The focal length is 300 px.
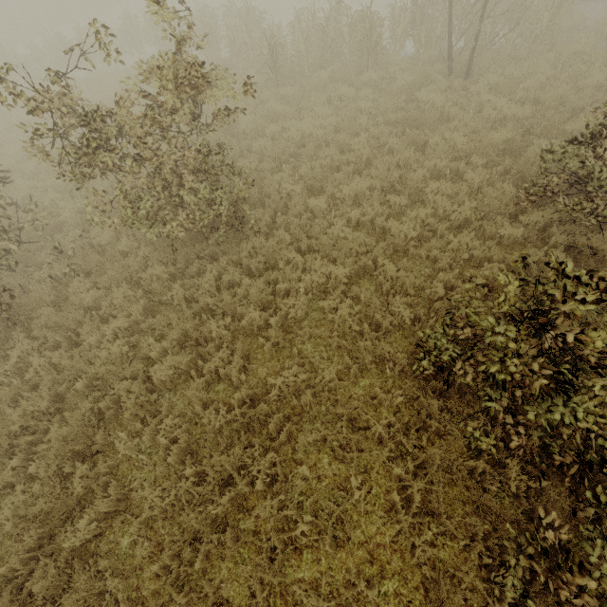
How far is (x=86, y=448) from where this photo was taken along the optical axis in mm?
4895

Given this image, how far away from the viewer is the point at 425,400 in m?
4.35

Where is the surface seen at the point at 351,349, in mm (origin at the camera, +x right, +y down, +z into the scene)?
(843, 810, 5344)

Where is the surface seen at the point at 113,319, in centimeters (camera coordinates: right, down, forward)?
(-384, 32, 613)

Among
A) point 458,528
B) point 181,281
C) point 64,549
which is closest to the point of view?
point 458,528

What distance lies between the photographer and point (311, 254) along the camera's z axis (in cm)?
653

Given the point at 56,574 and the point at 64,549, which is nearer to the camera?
the point at 56,574

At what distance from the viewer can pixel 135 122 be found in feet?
14.7

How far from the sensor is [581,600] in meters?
2.07

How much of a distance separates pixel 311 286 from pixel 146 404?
3574 millimetres

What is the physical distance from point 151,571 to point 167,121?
20.8 ft

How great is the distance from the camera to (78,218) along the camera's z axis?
837 centimetres

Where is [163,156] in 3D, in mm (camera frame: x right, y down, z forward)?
(-2344, -2456, 5086)

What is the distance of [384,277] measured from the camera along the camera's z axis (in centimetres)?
620

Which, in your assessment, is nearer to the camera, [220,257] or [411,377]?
[411,377]

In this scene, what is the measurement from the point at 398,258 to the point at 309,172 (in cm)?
365

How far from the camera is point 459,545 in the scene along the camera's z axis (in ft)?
12.2

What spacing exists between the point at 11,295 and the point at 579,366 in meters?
8.81

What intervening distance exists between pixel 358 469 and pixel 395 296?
2.89 meters

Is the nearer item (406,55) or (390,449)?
(390,449)

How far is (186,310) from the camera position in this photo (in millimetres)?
6129

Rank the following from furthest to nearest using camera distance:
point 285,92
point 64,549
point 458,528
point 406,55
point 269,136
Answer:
point 406,55 > point 285,92 > point 269,136 > point 64,549 > point 458,528
